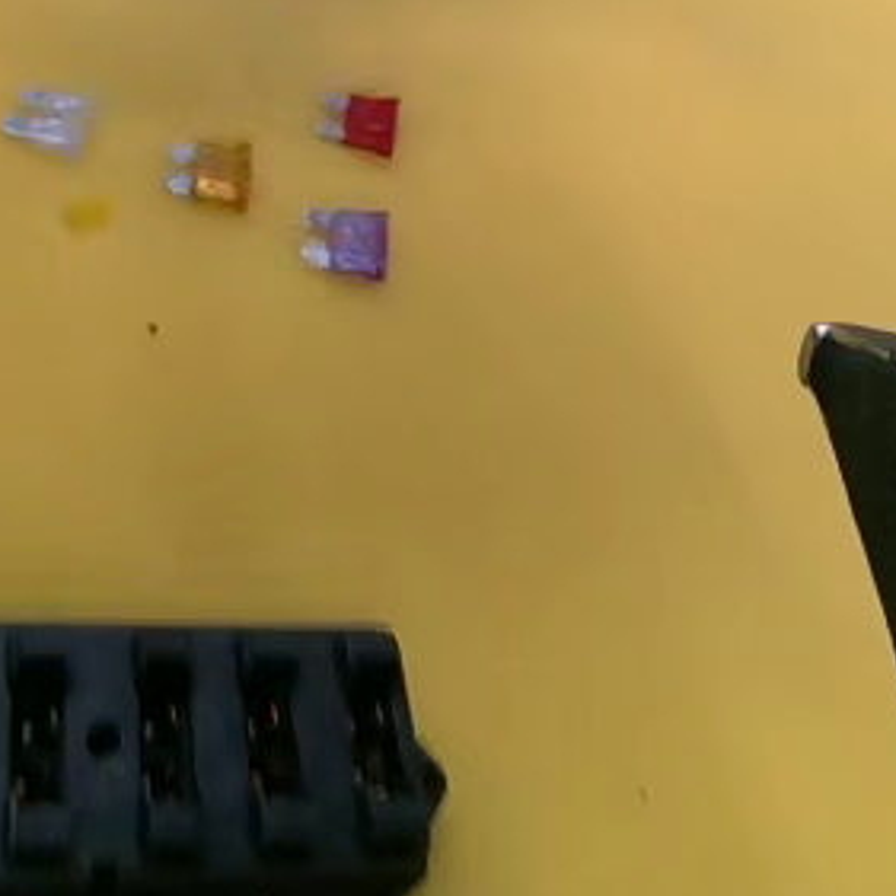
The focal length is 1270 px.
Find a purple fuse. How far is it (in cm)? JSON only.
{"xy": [342, 240], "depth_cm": 27.0}
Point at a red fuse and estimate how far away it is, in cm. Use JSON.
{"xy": [361, 125], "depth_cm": 29.5}
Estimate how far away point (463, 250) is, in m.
0.281
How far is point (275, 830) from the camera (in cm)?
15.9
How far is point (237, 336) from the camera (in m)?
0.246
